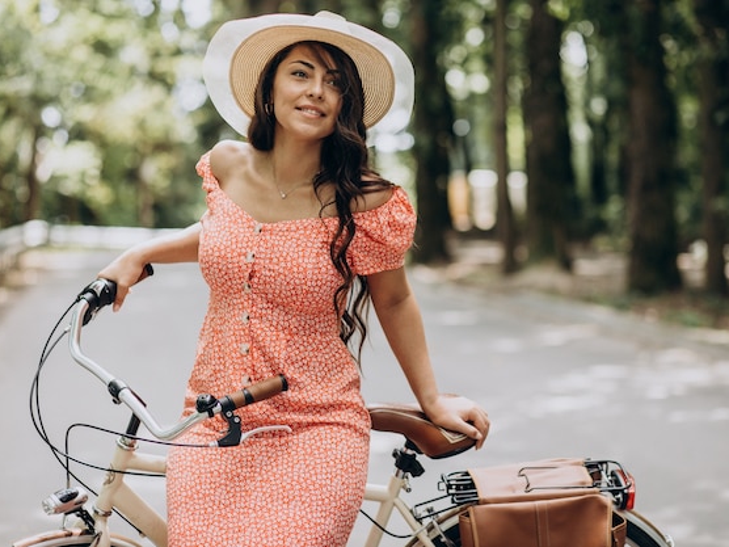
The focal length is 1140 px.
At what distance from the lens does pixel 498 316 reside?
51.0ft

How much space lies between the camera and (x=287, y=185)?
321 centimetres

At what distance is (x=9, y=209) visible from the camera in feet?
125

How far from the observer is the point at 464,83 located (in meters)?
38.5

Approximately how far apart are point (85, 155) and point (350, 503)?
45.9 m

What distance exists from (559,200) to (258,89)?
58.0ft

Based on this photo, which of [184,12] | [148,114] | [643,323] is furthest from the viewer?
[148,114]

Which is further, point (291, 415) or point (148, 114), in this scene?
point (148, 114)

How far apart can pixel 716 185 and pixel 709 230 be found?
2.02 metres

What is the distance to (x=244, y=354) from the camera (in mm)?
3046

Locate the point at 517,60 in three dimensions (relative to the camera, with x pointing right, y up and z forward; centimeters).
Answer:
(446, 621, 3327)

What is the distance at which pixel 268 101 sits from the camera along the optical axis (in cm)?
332

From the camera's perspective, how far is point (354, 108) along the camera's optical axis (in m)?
3.18

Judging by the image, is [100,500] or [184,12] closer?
[100,500]

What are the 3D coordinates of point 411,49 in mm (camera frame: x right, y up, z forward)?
(1003, 4835, 24527)

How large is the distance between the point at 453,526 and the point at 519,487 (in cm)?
23

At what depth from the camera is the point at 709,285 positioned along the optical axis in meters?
16.2

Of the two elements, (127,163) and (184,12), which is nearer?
(184,12)

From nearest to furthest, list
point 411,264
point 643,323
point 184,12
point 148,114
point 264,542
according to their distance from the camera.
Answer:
point 264,542, point 643,323, point 411,264, point 184,12, point 148,114

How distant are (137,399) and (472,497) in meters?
0.96

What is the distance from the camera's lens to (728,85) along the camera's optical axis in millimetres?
15662

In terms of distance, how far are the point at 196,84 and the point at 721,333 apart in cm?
3604

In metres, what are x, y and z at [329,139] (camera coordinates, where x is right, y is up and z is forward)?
(-0.10, 0.38, 3.23)
